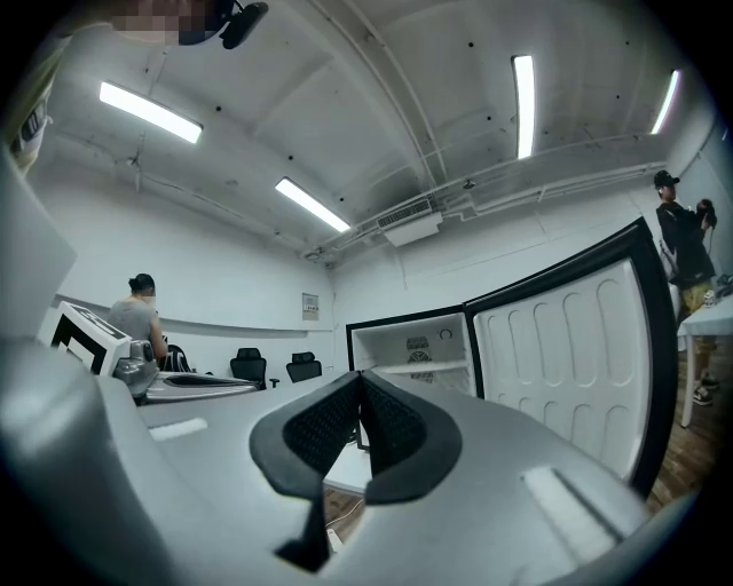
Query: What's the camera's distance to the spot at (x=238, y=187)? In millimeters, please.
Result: 1990 mm
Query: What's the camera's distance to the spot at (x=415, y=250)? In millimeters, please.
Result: 3139 mm
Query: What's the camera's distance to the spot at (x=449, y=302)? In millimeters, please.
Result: 2667 mm
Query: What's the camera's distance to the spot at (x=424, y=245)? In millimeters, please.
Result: 3050 mm
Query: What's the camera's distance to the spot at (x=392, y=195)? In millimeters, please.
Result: 2695 mm
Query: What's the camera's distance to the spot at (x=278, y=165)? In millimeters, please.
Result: 1849 mm
